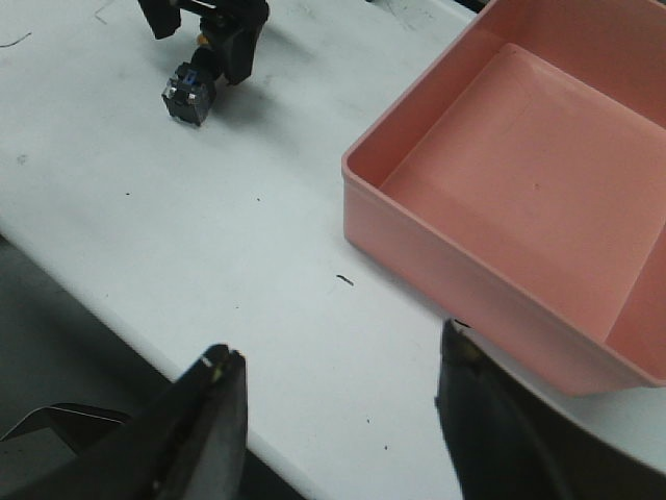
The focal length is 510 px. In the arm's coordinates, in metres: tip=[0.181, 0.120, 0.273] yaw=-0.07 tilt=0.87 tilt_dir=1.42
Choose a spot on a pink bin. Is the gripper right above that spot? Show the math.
Pink bin: pixel (507, 186)
Spot straight below the gripper: (304, 475)
Gap right in the image ≈ 0.176 m
Gap up in the image ≈ 0.231 m
Image right, in the arm's axes = (cos(yaw), sin(yaw)) = (cos(-0.07), sin(-0.07)) = (0.998, -0.070)
Image up, in the arm's axes = (-sin(yaw), cos(yaw)) = (0.070, 0.998)
Move = gap right × image right + gap up × image up = 0.176 × (0.998, -0.070) + 0.231 × (0.070, 0.998) = (0.192, 0.218) m
Goal = tip + move = (0.181, 0.120) + (0.192, 0.218) = (0.373, 0.338) m
Distance to move = √(0.192² + 0.218²) = 0.290 m
Lined up (within 0.02 m)? 0.290 ≥ 0.02, so no
